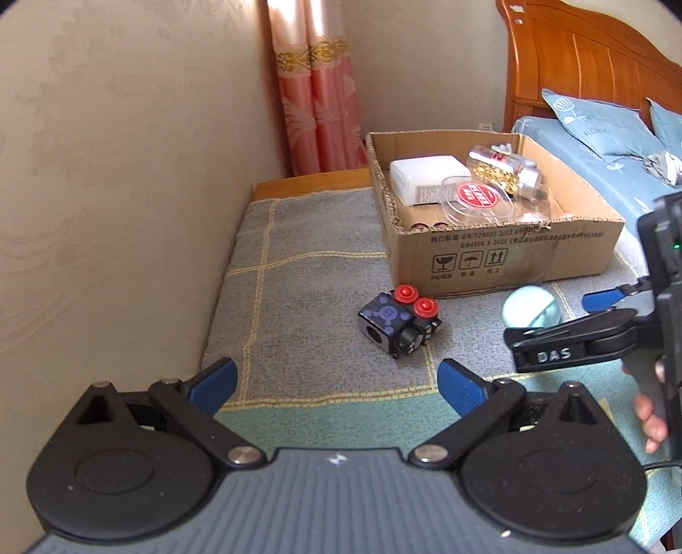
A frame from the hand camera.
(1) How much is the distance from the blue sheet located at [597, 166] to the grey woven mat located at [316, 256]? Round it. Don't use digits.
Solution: Thirty-nine inches.
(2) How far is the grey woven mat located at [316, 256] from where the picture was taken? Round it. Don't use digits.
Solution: Thirteen inches.
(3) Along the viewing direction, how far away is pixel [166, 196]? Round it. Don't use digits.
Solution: Nine inches.
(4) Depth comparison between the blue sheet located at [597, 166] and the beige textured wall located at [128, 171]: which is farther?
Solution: The blue sheet.
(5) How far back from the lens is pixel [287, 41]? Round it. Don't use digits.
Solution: Twenty inches.
